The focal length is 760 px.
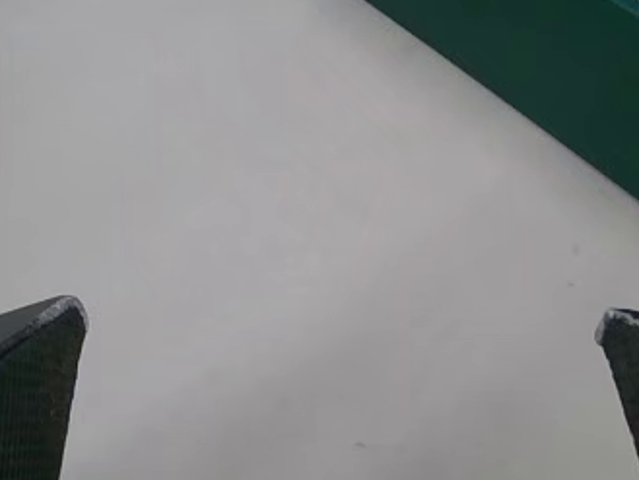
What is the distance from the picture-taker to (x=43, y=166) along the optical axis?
9.40 inches

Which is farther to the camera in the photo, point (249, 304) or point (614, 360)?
point (249, 304)

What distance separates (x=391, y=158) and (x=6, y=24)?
0.156 meters

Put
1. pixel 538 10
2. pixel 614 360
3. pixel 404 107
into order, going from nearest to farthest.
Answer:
pixel 614 360 → pixel 538 10 → pixel 404 107

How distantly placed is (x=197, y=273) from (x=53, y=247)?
4.6 cm

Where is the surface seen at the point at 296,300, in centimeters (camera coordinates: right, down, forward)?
(-0.6, 1.6, 20.4)

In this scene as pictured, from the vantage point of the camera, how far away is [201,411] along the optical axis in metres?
0.190

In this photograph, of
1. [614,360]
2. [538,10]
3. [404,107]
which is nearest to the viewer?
[614,360]

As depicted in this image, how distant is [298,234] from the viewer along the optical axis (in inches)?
8.47

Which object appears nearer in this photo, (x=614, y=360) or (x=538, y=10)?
(x=614, y=360)

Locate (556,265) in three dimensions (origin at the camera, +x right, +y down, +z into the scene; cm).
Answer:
(6.2, 0.7, 20.2)

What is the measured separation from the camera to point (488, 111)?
0.759ft

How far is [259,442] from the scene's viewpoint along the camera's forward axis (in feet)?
0.602

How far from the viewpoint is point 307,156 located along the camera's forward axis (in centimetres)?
22.9

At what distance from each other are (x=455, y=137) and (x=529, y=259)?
0.046 meters

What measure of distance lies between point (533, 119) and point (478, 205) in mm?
34

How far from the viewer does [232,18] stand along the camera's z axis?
0.265 meters

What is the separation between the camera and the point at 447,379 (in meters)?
0.187

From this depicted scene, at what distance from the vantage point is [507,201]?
214mm

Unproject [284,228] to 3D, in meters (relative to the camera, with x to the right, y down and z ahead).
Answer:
(-0.010, -0.003, 0.216)

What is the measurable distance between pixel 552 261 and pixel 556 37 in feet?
0.191

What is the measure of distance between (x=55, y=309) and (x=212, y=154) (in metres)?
0.145

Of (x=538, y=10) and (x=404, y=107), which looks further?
(x=404, y=107)
